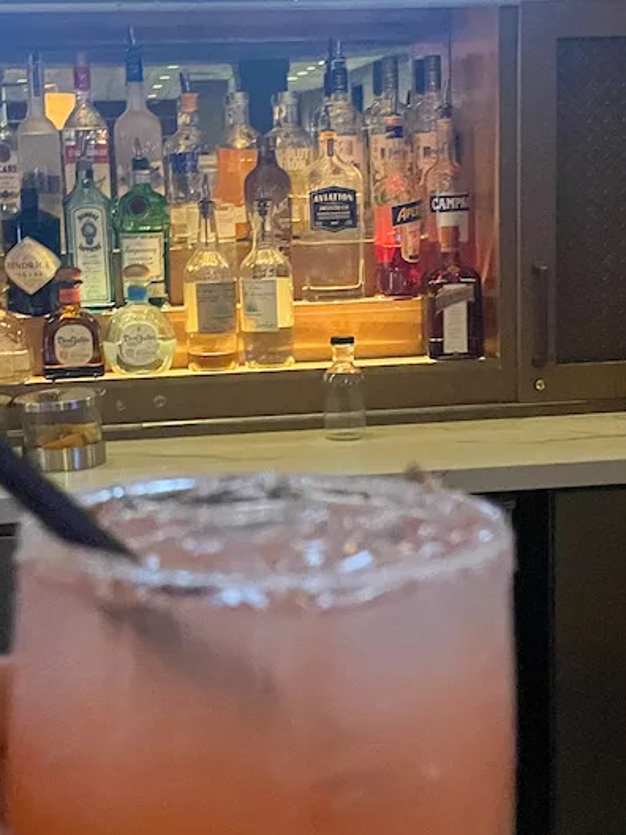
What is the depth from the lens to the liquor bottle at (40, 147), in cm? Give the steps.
Opposite edges: (34, 55), (44, 210)
Real size across the line of sight ≈ 27.8 cm
Apparent size = √((44 − 34)² + (210 − 55)²) = 155 px
Focal length ≈ 1420 px
Depth = focal length × real size / apparent size = 1420 × 27.8 / 155 = 254.7 cm
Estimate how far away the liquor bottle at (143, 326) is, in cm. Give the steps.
Opposite edges: (139, 274), (139, 376)
Real size across the line of sight ≈ 17.7 cm
Apparent size = 376 − 274 = 102 px
Depth = focal length × real size / apparent size = 1420 × 17.7 / 102 = 246.4 cm
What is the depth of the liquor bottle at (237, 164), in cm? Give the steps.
Opposite edges: (240, 89), (230, 237)
Real size across the line of sight ≈ 27.4 cm
Apparent size = √((240 − 230)² + (237 − 89)²) = 148 px
Depth = focal length × real size / apparent size = 1420 × 27.4 / 148 = 262.9 cm
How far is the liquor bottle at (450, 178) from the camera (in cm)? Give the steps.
Opposite edges: (443, 107), (450, 258)
Real size across the line of sight ≈ 27.7 cm
Apparent size = √((450 − 443)² + (258 − 107)²) = 151 px
Depth = focal length × real size / apparent size = 1420 × 27.7 / 151 = 260.5 cm
